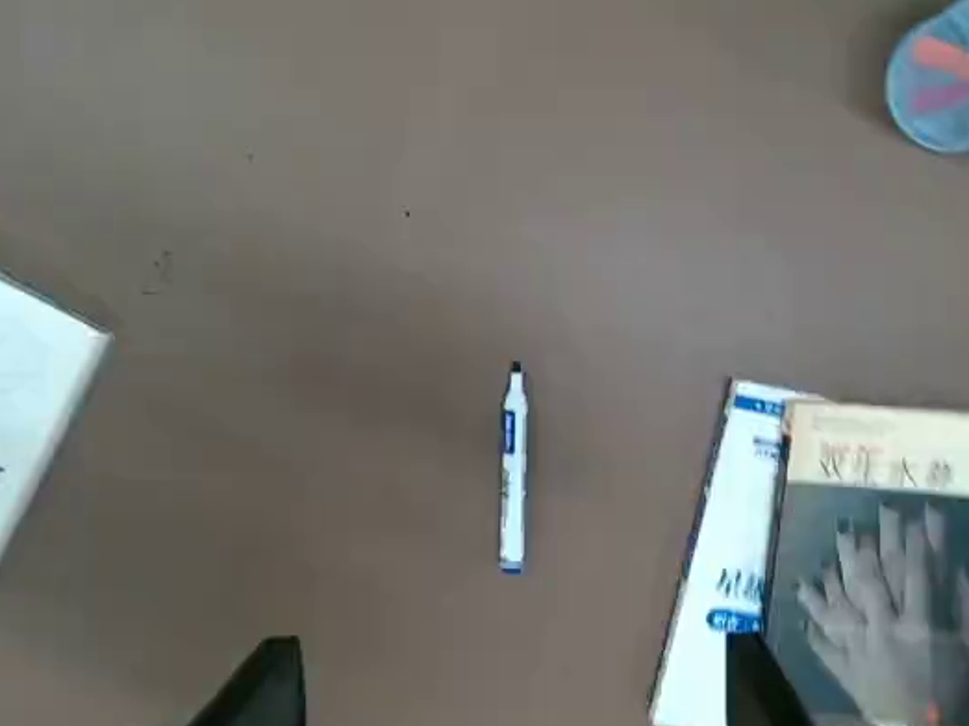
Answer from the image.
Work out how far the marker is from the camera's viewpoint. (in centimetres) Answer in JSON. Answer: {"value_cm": 45.5}
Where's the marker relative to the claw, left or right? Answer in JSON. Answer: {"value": "left"}
